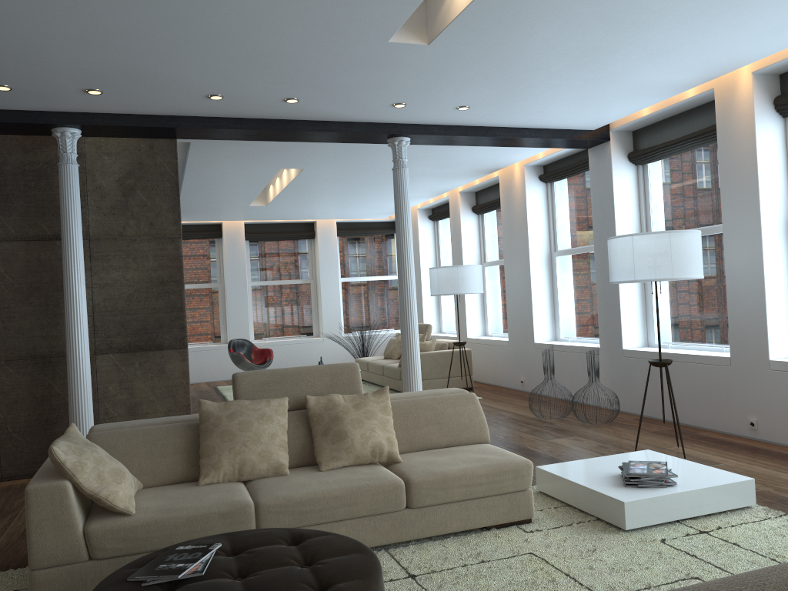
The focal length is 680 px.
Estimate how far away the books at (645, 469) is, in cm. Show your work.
Endpoints: (623, 466), (667, 467)
Physical size ≈ 26.0 cm
Size in pixels = √((667 − 623)² + (467 − 466)²) = 44 px
Depth = focal length × physical size / size in pixels = 680 × 26.0 / 44 = 401.8 cm
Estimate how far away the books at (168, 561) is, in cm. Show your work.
Endpoints: (127, 580), (220, 543)
Physical size ≈ 38.0 cm
Size in pixels = √((220 − 127)² + (580 − 543)²) = 100 px
Depth = focal length × physical size / size in pixels = 680 × 38.0 / 100 = 258.4 cm
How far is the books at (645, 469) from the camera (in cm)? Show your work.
Endpoints: (622, 468), (668, 469)
Physical size ≈ 26.7 cm
Size in pixels = √((668 − 622)² + (469 − 468)²) = 46 px
Depth = focal length × physical size / size in pixels = 680 × 26.7 / 46 = 394.7 cm
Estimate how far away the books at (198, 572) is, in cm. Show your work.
Endpoints: (141, 585), (215, 553)
Physical size ≈ 30.5 cm
Size in pixels = √((215 − 141)² + (585 − 553)²) = 81 px
Depth = focal length × physical size / size in pixels = 680 × 30.5 / 81 = 256.0 cm
